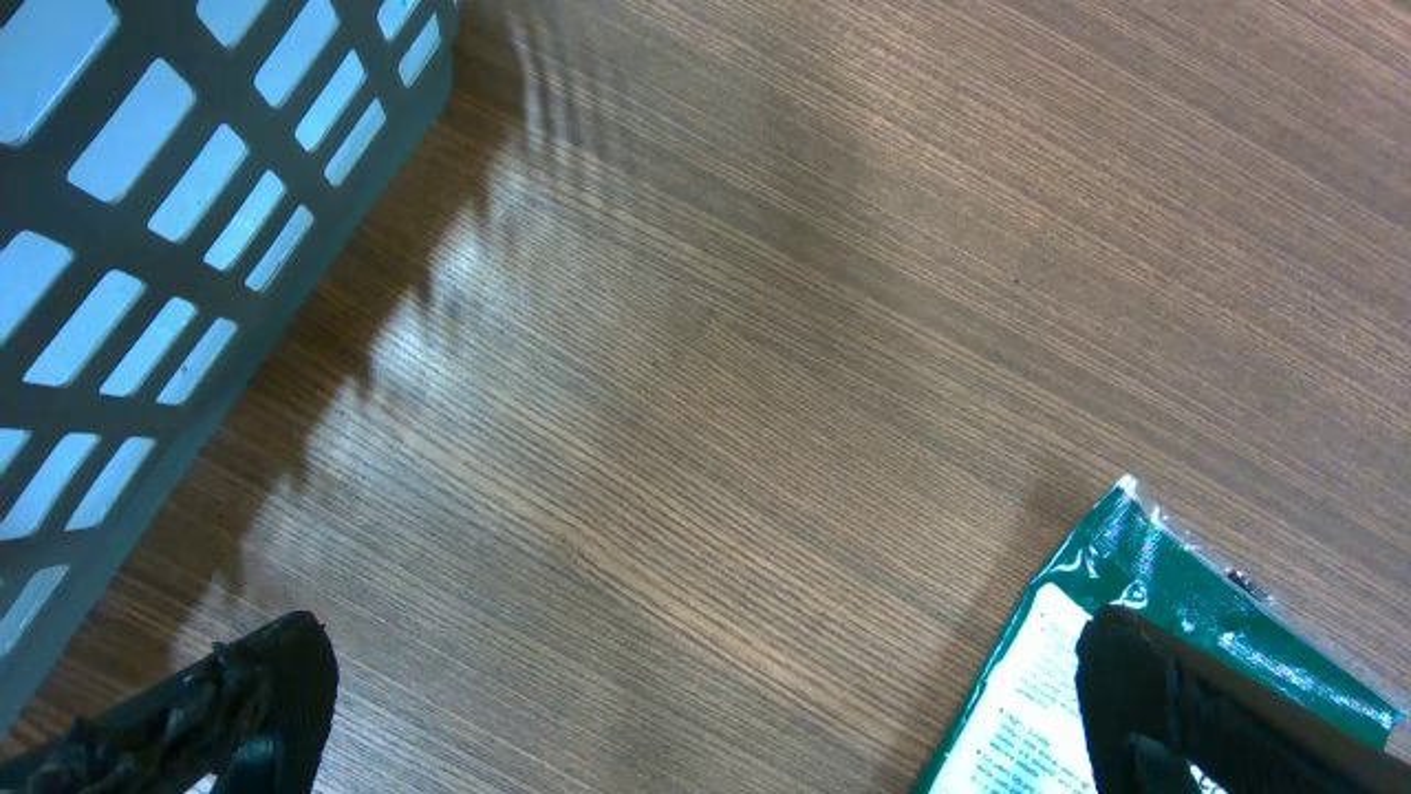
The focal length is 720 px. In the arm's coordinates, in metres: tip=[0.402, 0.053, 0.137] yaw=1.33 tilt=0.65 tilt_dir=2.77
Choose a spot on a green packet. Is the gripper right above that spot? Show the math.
Green packet: at (1129, 563)
Where the gripper would land: (660, 579)
Offset right in the image ≈ 0.163 m
Offset up in the image ≈ 0.005 m
Image right, in the arm's axes = (cos(yaw), sin(yaw)) = (cos(1.33), sin(1.33)) = (0.238, 0.971)
Image up, in the arm's axes = (-sin(yaw), cos(yaw)) = (-0.971, 0.238)
Move = offset right · image right + offset up · image up = 0.163 · (0.238, 0.971) + 0.005 · (-0.971, 0.238) = (0.034, 0.159) m
New position = tip + move = (0.402, 0.053) + (0.034, 0.159) = (0.436, 0.212) m
Distance to move = √(0.034² + 0.159²) = 0.163 m
Lined up (within 0.02 m)? 0.163 ≥ 0.02, so no
